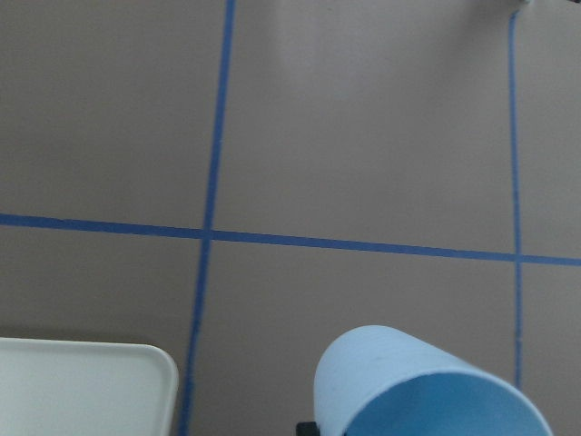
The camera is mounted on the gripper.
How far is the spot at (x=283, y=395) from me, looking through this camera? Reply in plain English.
It's about 43.0 cm away.
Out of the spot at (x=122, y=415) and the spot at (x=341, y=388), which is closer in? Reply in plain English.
The spot at (x=341, y=388) is nearer the lens.
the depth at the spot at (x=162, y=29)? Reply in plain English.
44.2 cm.
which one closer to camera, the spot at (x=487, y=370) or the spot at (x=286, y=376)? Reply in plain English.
I'd say the spot at (x=286, y=376).
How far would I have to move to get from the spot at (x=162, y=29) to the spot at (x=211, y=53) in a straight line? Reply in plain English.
About 5.4 cm, straight-line.
